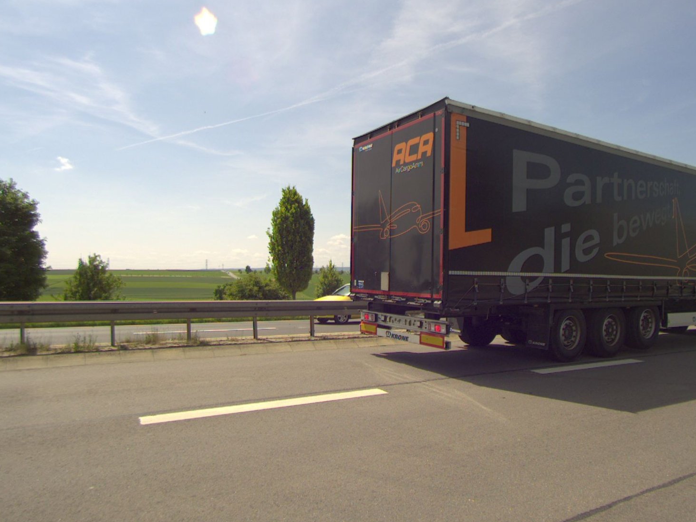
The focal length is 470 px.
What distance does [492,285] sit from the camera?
24.7 feet

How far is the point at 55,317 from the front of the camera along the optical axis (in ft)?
24.1

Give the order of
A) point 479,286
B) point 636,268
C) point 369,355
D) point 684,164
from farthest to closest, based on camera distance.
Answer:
point 684,164
point 636,268
point 369,355
point 479,286

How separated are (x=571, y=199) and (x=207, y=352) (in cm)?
689

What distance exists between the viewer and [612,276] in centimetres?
948

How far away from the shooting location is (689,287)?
10.9m

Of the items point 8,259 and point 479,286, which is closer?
point 479,286

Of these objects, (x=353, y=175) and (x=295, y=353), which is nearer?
(x=295, y=353)

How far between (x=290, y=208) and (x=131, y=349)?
2070 cm

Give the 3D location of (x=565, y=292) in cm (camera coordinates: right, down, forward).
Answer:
(383, 55, 846)

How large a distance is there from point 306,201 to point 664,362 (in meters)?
22.5

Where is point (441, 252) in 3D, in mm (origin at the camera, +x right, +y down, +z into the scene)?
(1359, -118, 6979)

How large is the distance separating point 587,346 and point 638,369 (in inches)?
57.3

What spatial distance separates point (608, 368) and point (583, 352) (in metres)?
1.57

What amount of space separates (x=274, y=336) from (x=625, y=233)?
286 inches

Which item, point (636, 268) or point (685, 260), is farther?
point (685, 260)

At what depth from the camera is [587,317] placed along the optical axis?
918 cm

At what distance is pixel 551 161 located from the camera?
27.2 feet

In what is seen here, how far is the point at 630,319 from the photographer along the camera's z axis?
981 cm

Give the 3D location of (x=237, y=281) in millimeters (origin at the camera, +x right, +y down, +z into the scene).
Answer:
(-10562, 1919, 44444)

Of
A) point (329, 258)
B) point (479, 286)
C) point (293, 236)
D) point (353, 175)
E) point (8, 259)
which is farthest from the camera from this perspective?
point (329, 258)

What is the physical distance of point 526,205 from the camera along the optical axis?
7.95 m

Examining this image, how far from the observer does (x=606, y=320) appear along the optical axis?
9557 millimetres
